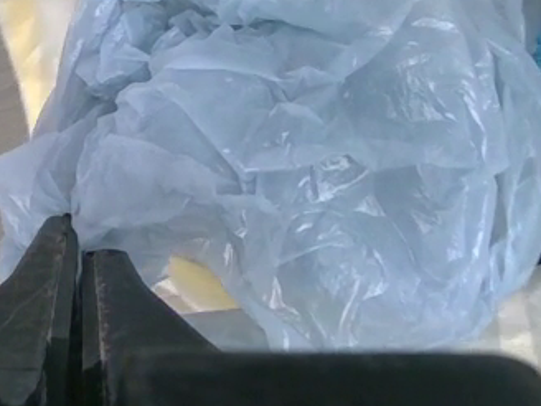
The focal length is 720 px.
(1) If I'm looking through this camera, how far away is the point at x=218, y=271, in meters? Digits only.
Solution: 0.139
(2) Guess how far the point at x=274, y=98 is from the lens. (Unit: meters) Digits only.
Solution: 0.142
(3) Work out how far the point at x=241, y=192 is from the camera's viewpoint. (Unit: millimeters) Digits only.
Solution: 136
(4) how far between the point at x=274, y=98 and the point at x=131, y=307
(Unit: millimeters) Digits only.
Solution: 61
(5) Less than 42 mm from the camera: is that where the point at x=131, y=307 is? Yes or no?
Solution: no
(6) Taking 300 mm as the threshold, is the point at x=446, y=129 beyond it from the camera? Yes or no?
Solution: no
